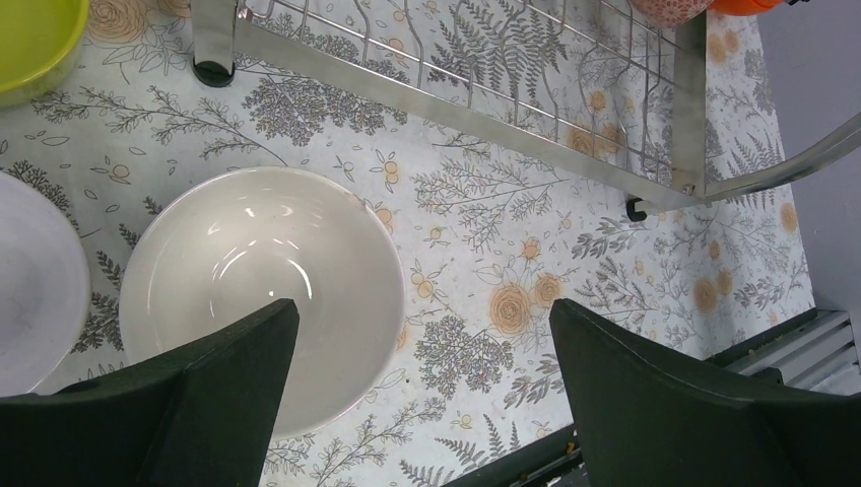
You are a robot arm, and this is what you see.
If the gripper were to line up with the yellow-green bowl located at (43, 24), would it shift left or right?
=> left
After a 85 millimeters push forward along its pointing axis, is the end effector still shy of the yellow-green bowl located at (43, 24)?
=> yes
Along the approach axis only, how far from the fingertips to the white bowl located at (267, 235)? I need it in millimeters. Leave out the unit.
=> 87
right shift needed to reach the white bowl located at (267, 235)?
=> no
